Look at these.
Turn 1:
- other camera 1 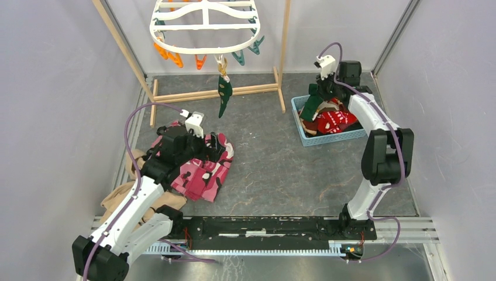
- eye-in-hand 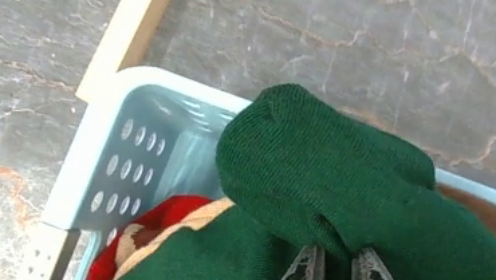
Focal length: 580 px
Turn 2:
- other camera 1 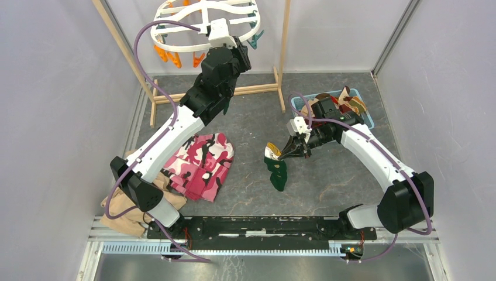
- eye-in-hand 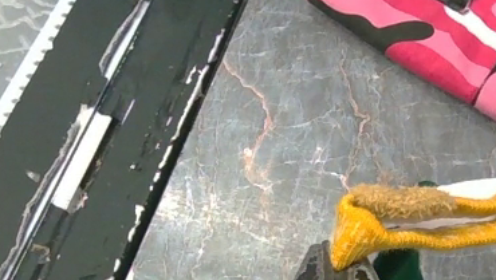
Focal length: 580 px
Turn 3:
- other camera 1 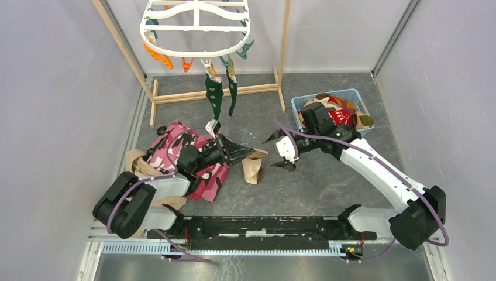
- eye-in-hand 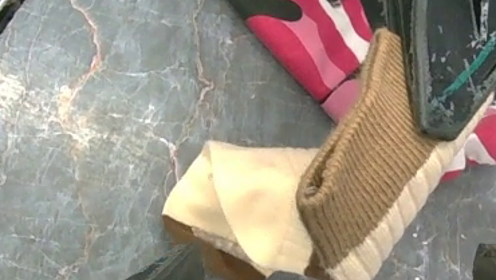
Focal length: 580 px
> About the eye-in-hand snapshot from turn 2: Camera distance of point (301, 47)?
16.8 inches
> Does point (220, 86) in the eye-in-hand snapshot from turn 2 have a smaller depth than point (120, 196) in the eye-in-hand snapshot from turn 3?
no
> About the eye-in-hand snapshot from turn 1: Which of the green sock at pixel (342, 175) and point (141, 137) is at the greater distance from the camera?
point (141, 137)
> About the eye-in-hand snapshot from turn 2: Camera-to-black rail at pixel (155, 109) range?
16.4 inches
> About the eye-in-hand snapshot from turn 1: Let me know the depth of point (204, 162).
11.6 inches
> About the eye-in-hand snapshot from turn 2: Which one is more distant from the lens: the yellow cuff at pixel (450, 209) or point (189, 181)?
point (189, 181)
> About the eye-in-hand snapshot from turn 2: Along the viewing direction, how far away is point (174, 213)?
15.0 inches
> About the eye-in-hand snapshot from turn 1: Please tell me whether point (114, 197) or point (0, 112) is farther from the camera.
point (0, 112)
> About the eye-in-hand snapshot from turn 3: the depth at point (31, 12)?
14.1 inches
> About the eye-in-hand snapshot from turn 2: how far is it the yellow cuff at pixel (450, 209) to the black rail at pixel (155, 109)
12.4 inches
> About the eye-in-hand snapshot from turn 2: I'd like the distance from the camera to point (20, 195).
15.7 inches
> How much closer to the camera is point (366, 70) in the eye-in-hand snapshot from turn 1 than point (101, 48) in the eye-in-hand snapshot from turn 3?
2.6 inches
